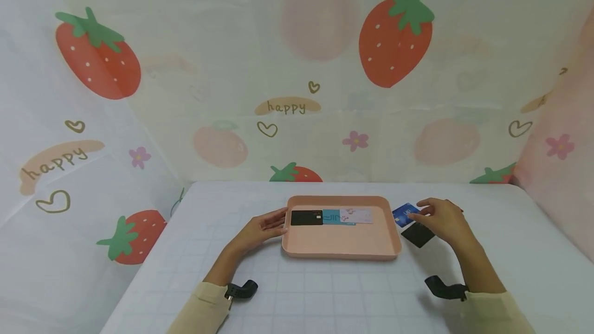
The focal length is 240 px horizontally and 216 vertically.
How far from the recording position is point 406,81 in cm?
52.3

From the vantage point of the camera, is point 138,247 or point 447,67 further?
point 138,247

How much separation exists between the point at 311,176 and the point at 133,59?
0.541m

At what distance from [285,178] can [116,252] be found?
1.588 ft

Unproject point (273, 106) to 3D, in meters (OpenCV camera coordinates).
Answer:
(-0.064, -0.164, 0.581)

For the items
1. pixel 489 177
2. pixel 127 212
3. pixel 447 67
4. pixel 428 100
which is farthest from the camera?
pixel 489 177

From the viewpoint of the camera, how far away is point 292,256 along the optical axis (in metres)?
0.560

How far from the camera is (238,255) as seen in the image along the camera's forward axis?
52.8 centimetres

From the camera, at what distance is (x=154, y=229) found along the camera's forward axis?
0.684 m

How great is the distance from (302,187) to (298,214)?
0.115 m

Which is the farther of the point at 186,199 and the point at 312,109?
the point at 186,199

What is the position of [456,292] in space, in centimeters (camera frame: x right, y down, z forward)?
(26.5, 23.6, 40.4)

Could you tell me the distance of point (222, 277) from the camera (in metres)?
0.493

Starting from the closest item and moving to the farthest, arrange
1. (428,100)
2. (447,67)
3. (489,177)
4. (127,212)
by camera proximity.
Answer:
(447,67), (428,100), (127,212), (489,177)

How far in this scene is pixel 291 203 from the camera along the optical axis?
0.677m

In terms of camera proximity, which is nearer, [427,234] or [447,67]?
[447,67]

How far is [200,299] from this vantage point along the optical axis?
438 mm

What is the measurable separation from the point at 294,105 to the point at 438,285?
501 millimetres

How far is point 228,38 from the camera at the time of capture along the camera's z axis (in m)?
0.490

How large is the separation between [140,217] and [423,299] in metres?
0.707

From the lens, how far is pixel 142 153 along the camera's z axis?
66.2 centimetres

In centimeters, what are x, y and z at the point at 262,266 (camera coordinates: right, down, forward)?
(-8.7, 25.2, 54.5)

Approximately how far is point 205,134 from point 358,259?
535 mm
